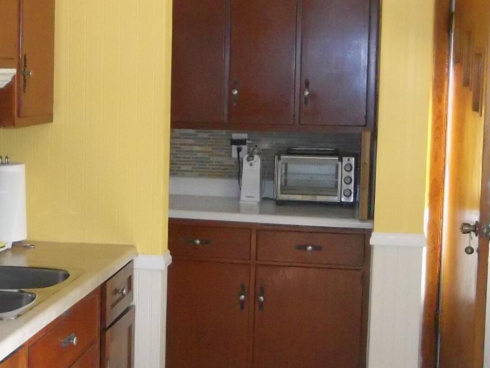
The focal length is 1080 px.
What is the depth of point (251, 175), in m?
5.381
